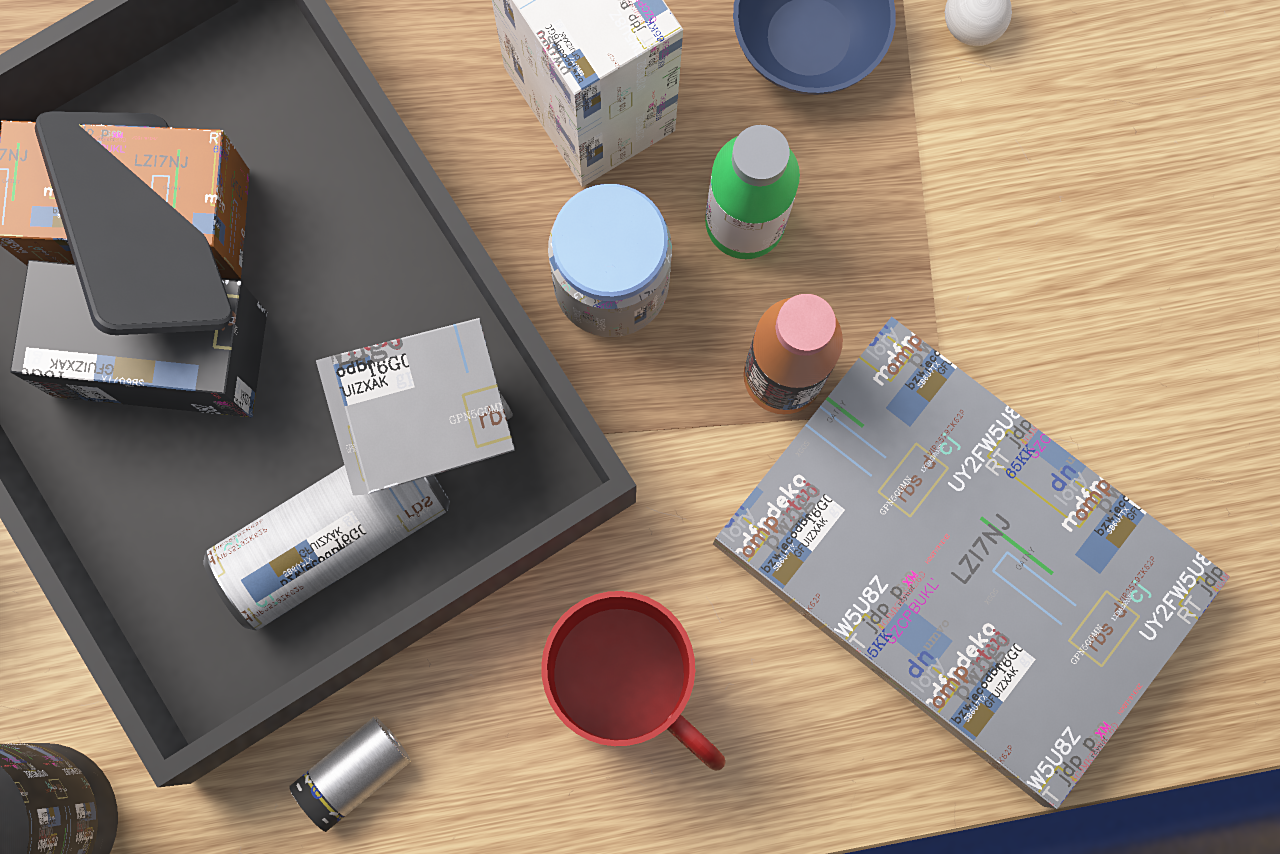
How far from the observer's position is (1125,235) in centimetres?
108.8

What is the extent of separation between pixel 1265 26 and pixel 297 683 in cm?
70.0

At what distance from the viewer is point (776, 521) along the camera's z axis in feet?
3.35

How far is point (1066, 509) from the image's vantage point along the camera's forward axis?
1023 mm

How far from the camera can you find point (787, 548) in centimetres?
101.8

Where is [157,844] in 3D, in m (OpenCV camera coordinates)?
(-0.273, 0.237, 1.025)

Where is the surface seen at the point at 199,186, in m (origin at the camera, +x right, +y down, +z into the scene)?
(-0.245, -0.134, 1.007)

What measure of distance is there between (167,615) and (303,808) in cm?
14.1

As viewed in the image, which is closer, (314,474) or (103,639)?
(103,639)

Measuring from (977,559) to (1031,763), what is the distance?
4.57 inches

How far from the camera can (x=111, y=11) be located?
1.03 meters

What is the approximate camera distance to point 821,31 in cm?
110.2

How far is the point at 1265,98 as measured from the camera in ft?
3.62

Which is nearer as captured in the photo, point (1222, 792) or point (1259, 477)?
point (1259, 477)

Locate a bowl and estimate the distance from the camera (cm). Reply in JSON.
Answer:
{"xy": [814, 40], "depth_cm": 110.1}

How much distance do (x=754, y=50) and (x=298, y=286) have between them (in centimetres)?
30.7

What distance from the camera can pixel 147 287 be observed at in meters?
0.96

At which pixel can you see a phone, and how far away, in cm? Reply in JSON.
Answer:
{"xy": [128, 235], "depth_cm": 97.9}
